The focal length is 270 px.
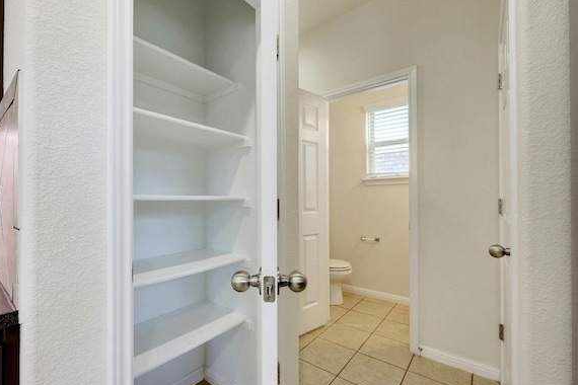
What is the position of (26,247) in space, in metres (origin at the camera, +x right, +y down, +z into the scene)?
(-0.65, 0.14, 0.64)

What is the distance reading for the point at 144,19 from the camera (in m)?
1.47

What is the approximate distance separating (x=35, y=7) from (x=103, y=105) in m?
0.25

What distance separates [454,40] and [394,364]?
7.30 feet

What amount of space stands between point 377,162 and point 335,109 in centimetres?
86

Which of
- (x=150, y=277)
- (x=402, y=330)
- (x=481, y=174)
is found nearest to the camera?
(x=150, y=277)

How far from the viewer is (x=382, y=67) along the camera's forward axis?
2199mm

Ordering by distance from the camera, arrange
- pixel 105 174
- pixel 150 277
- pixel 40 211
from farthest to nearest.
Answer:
1. pixel 150 277
2. pixel 105 174
3. pixel 40 211

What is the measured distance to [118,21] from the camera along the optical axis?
793 millimetres

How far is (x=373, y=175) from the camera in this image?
3.18 metres

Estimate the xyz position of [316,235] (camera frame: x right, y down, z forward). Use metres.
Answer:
(0.24, 0.38, 2.39)

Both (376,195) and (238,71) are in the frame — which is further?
(376,195)

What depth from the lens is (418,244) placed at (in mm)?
2000

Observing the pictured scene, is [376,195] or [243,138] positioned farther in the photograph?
[376,195]

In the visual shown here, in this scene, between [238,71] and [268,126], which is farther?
[238,71]

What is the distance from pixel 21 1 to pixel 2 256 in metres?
0.79

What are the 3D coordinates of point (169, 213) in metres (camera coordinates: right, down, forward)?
(-0.69, 0.12, 1.53)

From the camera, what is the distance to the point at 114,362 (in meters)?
0.76

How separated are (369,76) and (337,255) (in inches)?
81.7

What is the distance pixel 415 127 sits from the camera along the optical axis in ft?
6.61

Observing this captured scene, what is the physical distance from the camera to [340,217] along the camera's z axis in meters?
3.38

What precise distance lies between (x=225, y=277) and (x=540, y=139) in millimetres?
1481

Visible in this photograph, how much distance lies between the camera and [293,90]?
4.49ft
